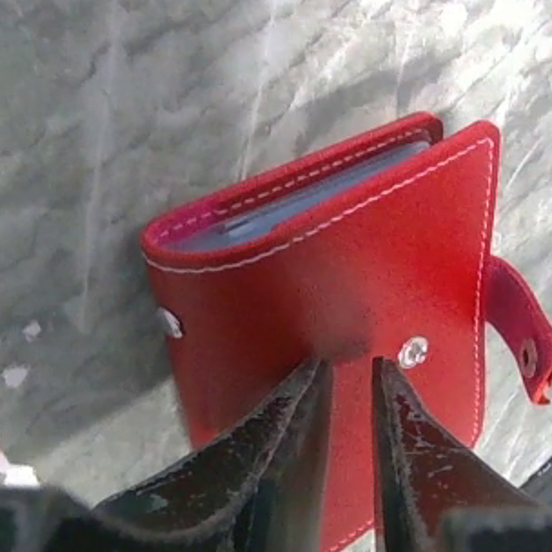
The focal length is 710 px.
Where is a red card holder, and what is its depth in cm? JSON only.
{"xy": [384, 271], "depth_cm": 14.6}
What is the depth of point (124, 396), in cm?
13.8
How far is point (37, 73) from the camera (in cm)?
10.0
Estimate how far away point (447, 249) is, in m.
0.156
